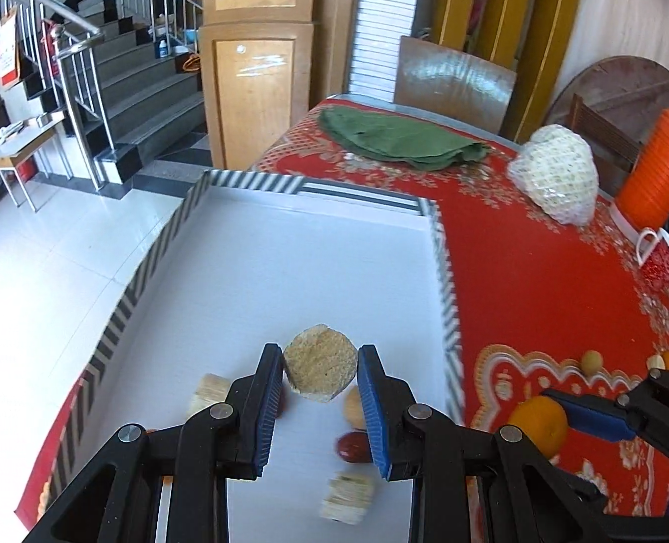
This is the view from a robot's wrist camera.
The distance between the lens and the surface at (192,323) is 20.1 cm.
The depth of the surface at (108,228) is 129.3 cm.
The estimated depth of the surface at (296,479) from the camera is 14.6 cm.
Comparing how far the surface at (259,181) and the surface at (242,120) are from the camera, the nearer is the surface at (259,181).
